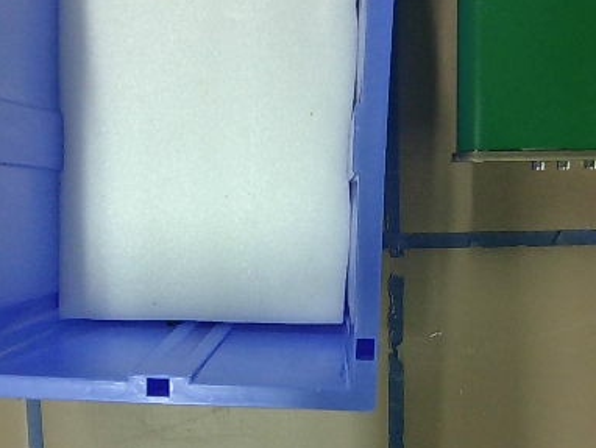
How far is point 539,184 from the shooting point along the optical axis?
44.5 cm

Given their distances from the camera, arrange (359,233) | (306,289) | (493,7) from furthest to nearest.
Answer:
(306,289), (493,7), (359,233)

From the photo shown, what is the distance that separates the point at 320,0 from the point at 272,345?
19.7cm

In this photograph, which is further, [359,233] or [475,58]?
[475,58]

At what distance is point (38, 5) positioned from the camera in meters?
0.410

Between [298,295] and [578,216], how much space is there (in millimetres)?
181

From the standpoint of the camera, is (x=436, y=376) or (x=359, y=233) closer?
(x=359, y=233)

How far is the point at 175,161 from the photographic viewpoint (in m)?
0.428

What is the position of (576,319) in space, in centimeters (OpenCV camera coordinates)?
(17.7, 6.0, 44.8)

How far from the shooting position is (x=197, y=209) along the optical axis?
1.405 feet

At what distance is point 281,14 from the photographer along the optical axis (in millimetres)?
422

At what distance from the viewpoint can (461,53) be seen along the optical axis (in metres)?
0.393

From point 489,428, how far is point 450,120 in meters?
0.198

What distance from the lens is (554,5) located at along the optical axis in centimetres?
37.5

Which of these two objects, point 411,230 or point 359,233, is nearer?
point 359,233

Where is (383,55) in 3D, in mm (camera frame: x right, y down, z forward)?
(37, -73, 321)

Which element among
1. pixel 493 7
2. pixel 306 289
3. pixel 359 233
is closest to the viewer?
pixel 359 233

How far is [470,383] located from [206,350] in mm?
178

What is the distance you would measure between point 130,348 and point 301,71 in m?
0.183

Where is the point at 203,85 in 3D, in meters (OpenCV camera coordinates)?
(-0.054, -0.079, 0.427)

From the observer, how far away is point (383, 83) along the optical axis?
1.056ft

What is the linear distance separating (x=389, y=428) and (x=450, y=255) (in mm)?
120

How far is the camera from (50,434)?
0.477m
